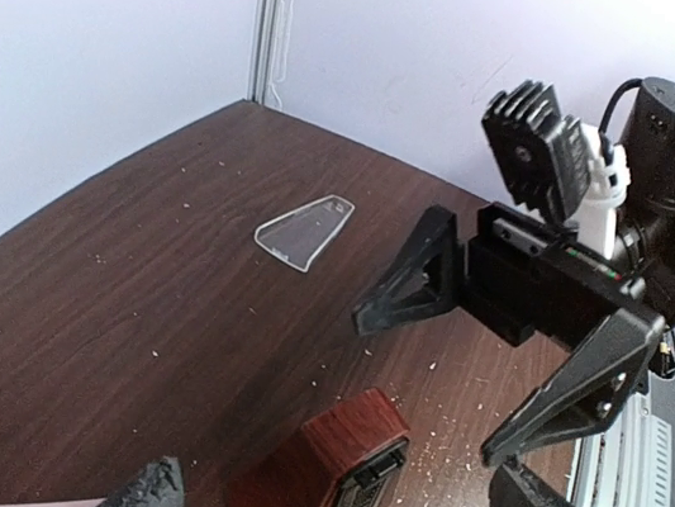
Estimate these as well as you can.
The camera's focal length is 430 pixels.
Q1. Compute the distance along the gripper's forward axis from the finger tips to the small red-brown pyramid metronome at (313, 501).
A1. ~3.9 centimeters

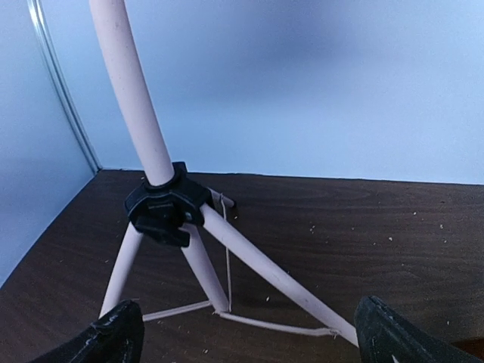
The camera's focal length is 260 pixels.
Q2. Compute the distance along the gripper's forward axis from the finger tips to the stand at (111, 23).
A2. ~6.3 centimeters

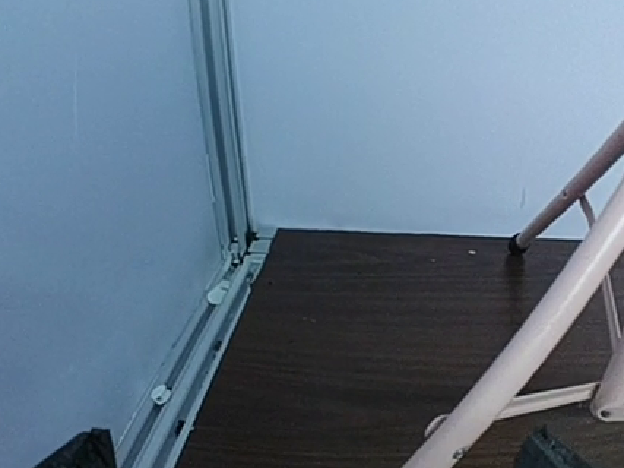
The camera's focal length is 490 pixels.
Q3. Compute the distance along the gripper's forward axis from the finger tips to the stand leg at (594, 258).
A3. ~6.0 centimeters

